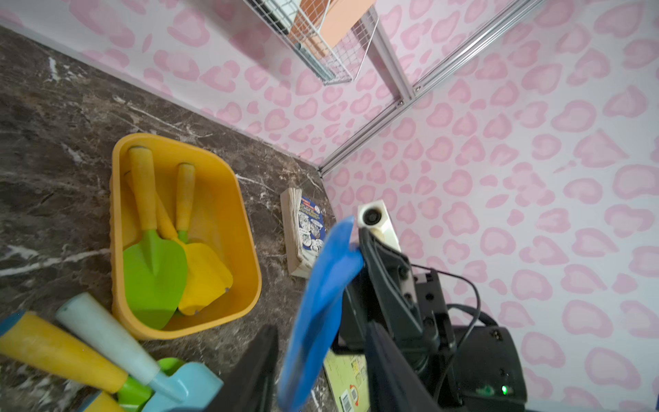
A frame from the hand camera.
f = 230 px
Q1. Tell me how far into the scene the point at (405, 348) sits, measured from the camera.
A. 9.1 inches
B. 6.4 inches
C. 12.9 inches
D. 4.5 inches
A1. B

Q2. If you measured straight from the point at (405, 348) to the point at (182, 124) with a ruler, what would you get?
A. 12.4 inches
B. 19.6 inches
A2. B

Q3. distance from camera to the point at (258, 243)?
A. 17.9 inches
B. 190.0 inches
C. 86.4 inches
D. 39.3 inches
A3. A

Q4. Compare the point at (545, 81) with the point at (182, 124): which one is closer to the camera?
A. the point at (182, 124)
B. the point at (545, 81)
A4. A

Q5. Please tell me the depth of the point at (285, 137) as seen from the camera.
A. 27.9 inches
B. 157.9 inches
C. 88.7 inches
D. 49.8 inches
A5. A

Q6. Which one's further back, the point at (334, 138) or the point at (390, 356)?
A. the point at (334, 138)
B. the point at (390, 356)
A6. A

Q7. Report the point-to-point distance between the point at (285, 137) and the point at (334, 138).
A. 14.3 inches
B. 7.1 inches
A7. B

